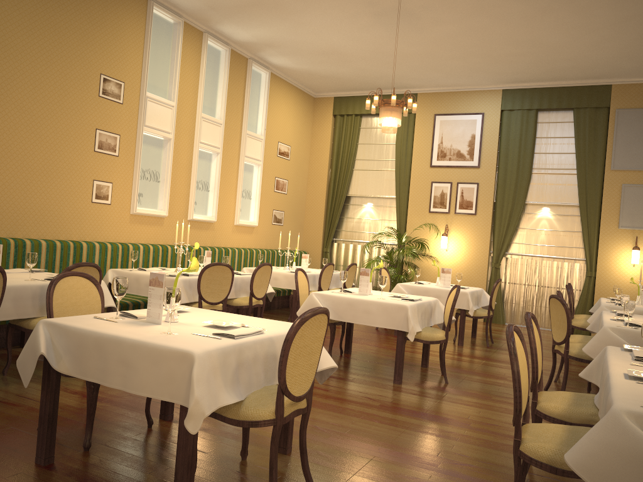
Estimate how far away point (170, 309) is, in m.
2.719
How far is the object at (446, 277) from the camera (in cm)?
808.6
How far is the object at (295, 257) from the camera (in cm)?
938.4
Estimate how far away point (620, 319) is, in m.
5.281
